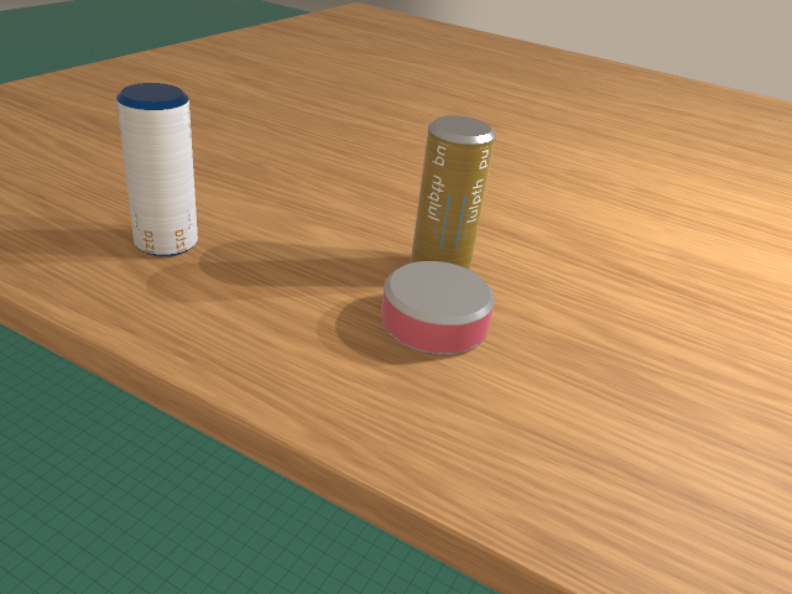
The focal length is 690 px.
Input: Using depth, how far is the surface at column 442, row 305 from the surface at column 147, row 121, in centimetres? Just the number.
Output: 25.9
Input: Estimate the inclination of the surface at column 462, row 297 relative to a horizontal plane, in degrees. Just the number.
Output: 0
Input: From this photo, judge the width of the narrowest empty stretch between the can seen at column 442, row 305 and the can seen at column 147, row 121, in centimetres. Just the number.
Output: 17.9
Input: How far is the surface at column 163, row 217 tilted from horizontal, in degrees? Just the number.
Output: 90
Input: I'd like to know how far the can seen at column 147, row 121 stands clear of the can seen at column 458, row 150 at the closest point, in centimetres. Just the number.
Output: 18.7
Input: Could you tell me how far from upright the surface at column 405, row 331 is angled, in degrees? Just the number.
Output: 0
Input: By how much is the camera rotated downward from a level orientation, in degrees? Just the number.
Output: 33
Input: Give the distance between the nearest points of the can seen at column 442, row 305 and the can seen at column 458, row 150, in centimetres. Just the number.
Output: 1.3
